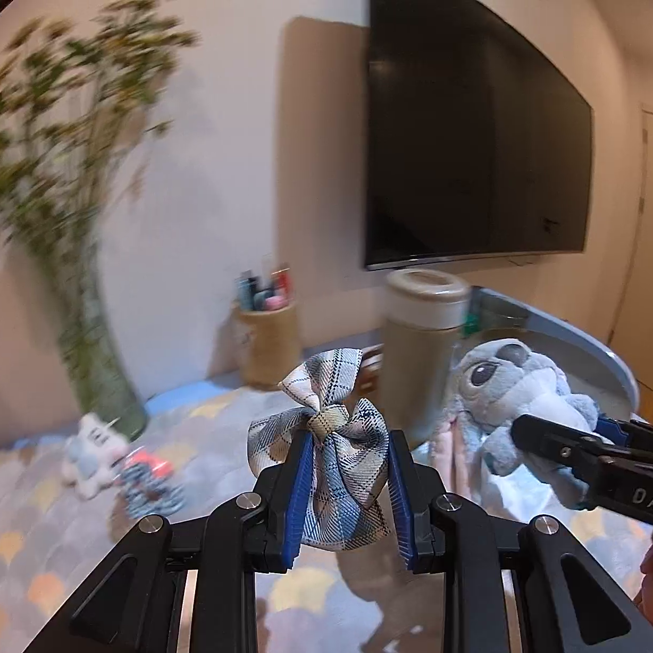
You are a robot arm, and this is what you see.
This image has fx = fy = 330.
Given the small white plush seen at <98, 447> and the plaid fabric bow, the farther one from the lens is the small white plush.
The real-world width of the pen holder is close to eight centimetres.
